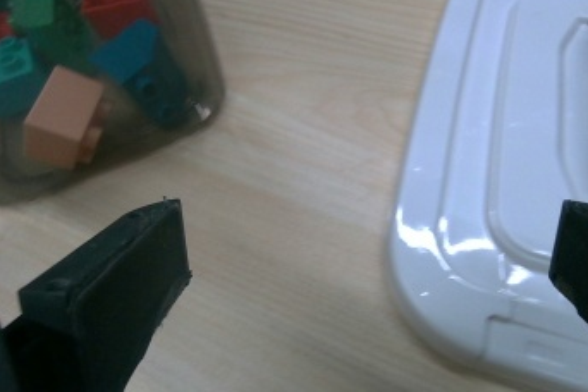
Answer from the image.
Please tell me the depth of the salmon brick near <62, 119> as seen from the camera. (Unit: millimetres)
163 millimeters
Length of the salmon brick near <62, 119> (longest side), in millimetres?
48 millimeters
